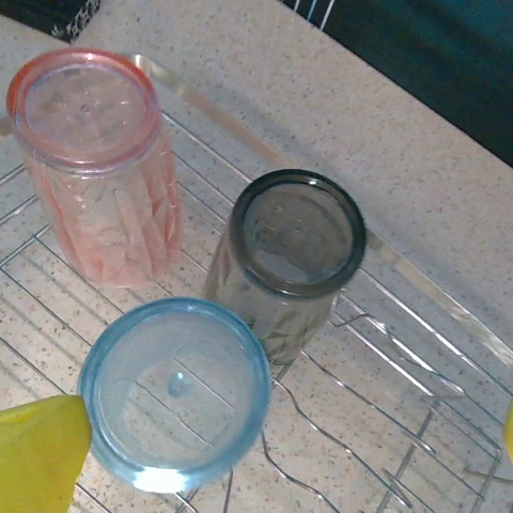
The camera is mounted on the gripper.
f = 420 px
For the fingers to line up with the dish rack located at <389, 408>, the hand should shift 7.7 cm right.
The axial distance from the jaws to the dish rack located at <389, 408> is 17.9 cm.
